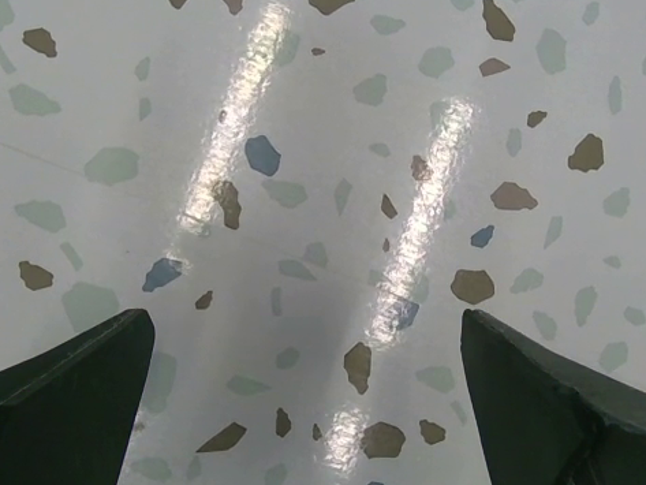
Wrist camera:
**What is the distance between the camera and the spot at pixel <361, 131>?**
about 20.8 cm

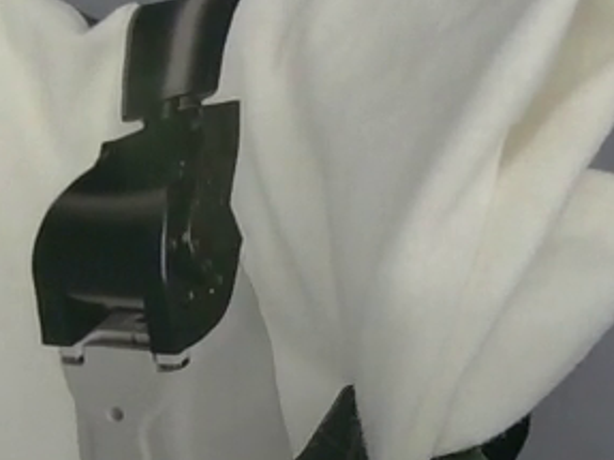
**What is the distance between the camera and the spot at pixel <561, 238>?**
about 12.3 cm

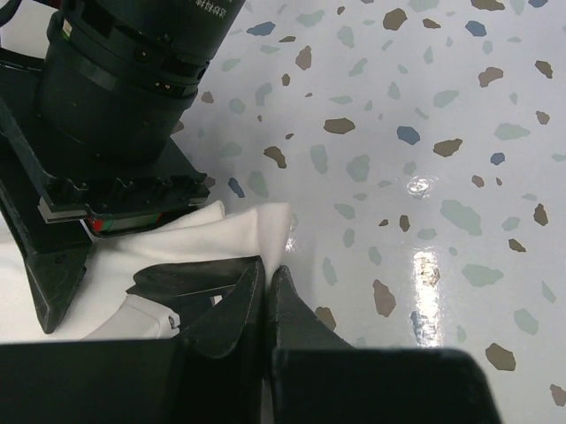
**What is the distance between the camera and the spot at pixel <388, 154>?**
about 22.3 cm

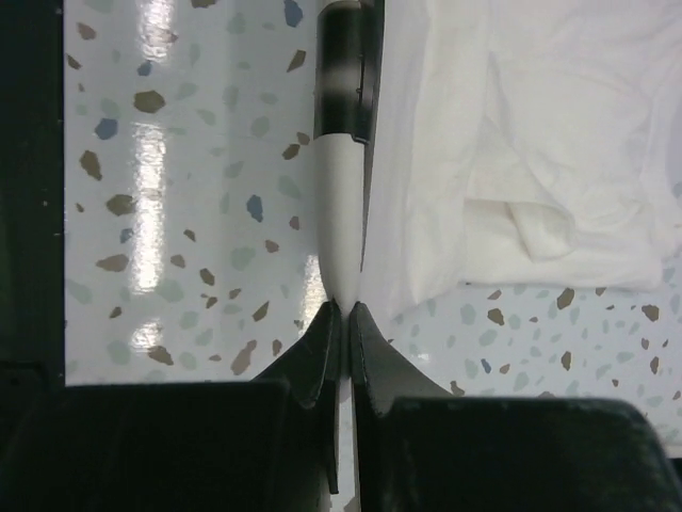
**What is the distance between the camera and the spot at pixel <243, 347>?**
about 31.9 cm

